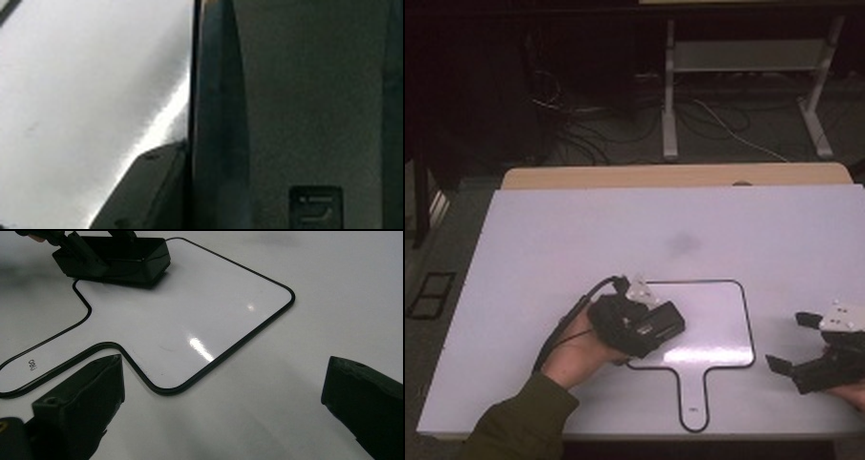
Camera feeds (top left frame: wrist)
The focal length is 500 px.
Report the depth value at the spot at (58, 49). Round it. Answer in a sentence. It's about 15 centimetres away.
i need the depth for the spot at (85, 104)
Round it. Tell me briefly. About 15 centimetres.
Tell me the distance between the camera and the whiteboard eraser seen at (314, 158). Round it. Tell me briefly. Roughly 8 centimetres from the viewpoint.
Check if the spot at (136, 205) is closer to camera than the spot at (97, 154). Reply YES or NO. YES
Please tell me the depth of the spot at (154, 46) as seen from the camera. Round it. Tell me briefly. Roughly 15 centimetres.
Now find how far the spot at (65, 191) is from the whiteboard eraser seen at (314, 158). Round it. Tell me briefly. ~8 centimetres
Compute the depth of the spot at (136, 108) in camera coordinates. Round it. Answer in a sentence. The spot at (136, 108) sits about 14 centimetres away.
